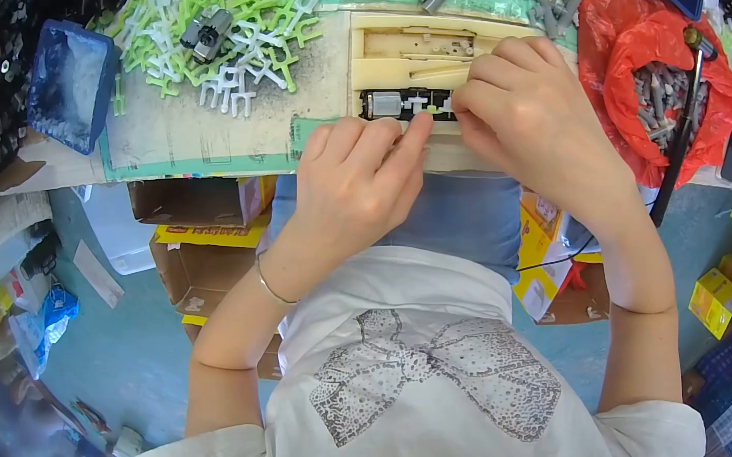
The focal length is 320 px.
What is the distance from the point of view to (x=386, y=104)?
21.1 cm

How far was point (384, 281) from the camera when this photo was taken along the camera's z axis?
1.106 feet

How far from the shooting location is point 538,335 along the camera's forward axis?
138.0 cm

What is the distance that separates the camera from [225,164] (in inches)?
10.30

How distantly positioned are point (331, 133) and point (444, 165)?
0.111m

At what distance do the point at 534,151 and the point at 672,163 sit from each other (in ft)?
0.833

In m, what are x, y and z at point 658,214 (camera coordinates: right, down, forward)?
(0.325, -0.010, 0.247)

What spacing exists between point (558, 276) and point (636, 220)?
23.63 inches

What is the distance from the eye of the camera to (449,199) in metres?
0.352

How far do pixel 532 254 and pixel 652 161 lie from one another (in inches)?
24.52

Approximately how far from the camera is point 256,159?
0.259 metres

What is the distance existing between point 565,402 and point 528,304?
69.0 cm

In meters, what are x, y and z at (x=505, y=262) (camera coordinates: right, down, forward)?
(0.183, 0.047, 0.395)

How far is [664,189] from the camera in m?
0.236

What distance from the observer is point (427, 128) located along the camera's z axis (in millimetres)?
207

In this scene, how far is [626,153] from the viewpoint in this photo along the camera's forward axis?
0.751 ft

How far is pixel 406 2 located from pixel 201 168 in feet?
0.732

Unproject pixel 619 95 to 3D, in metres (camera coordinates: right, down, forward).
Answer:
(0.204, -0.109, 0.184)
